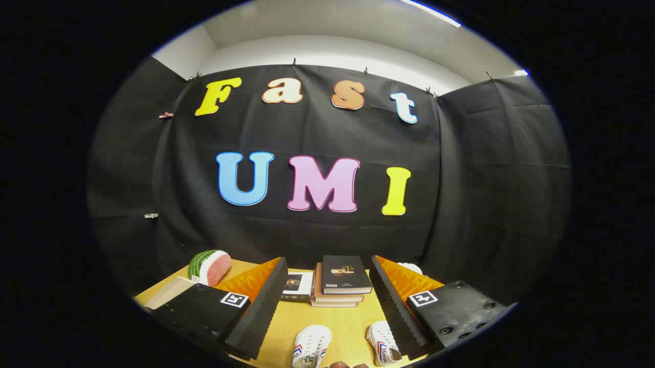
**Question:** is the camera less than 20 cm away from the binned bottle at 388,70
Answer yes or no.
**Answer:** The camera can't see the binned bottle from here.

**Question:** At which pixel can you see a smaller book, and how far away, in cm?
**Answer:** 296,285, 52 cm

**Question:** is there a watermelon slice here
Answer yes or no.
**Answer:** yes

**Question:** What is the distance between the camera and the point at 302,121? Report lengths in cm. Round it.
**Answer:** about 85 cm

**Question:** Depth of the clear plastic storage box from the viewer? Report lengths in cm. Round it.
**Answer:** I don't see the clear plastic storage box anywhere in the frame.

